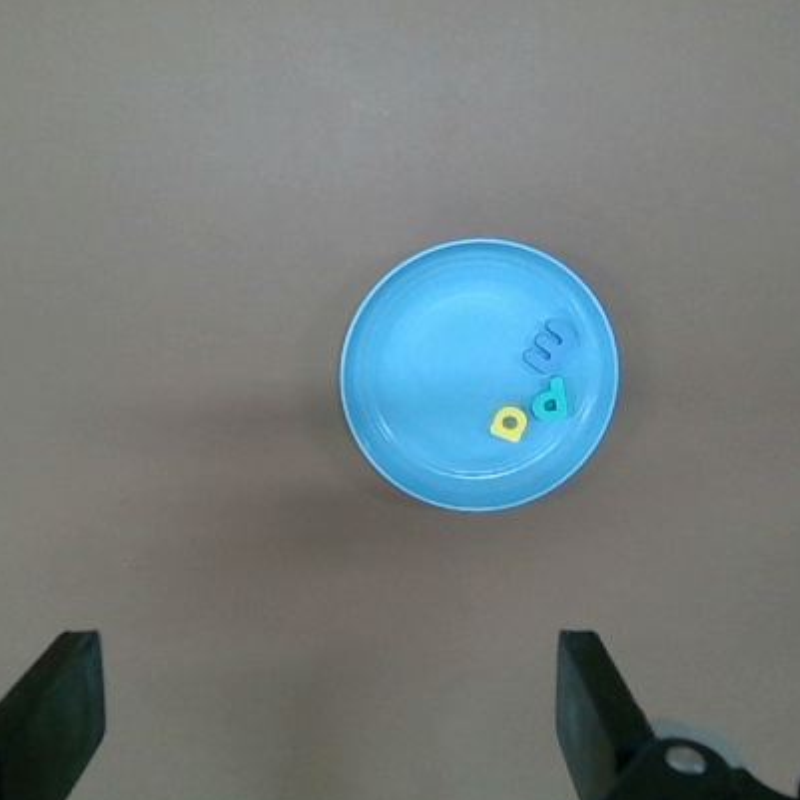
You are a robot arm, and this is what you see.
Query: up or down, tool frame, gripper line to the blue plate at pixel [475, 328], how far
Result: Aligning the fingers with the blue plate, as seen in the wrist camera, takes a vertical move of 0.047 metres up.
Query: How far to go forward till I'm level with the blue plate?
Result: Depth-wise, along the approach, the blue plate lies in front of the fingers by 0.402 metres.
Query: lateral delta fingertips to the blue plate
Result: The sideways correction needed to align the end effector with the blue plate is 0.078 metres right.
